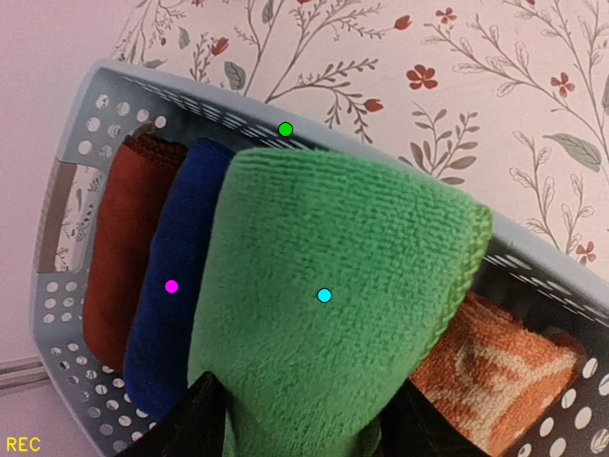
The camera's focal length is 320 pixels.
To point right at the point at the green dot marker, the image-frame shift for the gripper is up.
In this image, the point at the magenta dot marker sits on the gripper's left.
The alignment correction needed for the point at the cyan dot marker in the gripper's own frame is 0.4 cm right and 4.4 cm up.
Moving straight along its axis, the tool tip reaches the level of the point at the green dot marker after 3.0 cm.
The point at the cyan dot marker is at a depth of 6.7 cm.
